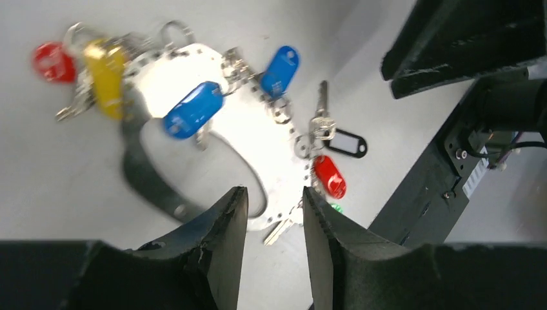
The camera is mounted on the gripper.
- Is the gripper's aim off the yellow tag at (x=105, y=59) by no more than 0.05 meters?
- No
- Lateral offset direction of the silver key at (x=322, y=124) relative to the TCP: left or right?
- Right
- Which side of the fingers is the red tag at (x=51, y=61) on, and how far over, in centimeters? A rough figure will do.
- 14 centimeters to the left
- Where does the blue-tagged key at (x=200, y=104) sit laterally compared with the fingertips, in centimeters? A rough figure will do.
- 5 centimeters to the left
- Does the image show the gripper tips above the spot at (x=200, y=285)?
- Yes
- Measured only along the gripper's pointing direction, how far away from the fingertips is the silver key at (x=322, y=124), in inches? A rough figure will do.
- About 4 inches
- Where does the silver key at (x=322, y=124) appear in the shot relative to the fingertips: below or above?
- Above
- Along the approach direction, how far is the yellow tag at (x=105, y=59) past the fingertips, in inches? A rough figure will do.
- About 3 inches
